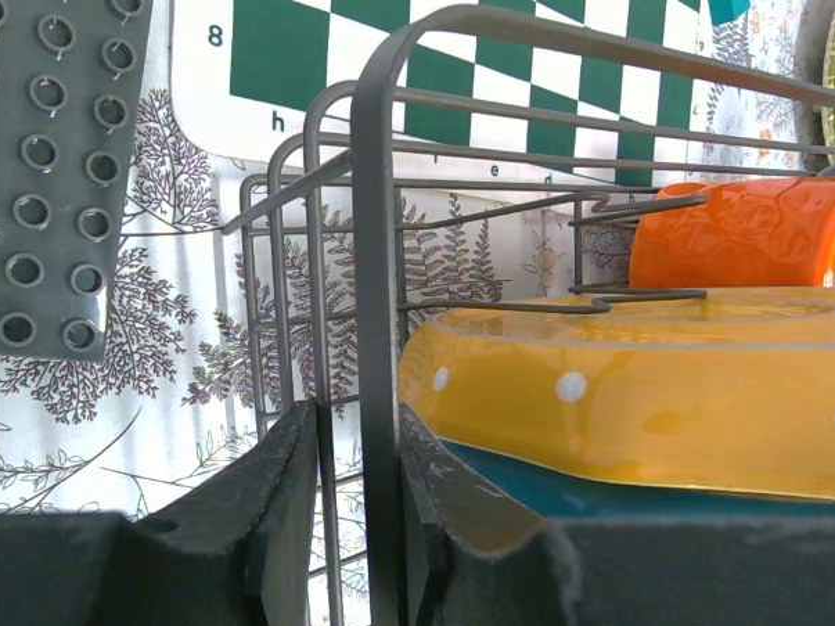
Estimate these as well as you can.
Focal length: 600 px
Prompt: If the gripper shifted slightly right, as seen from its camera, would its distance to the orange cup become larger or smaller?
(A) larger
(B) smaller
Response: B

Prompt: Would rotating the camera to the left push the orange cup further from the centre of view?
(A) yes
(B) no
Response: A

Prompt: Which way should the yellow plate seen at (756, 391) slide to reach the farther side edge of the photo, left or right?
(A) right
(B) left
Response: B

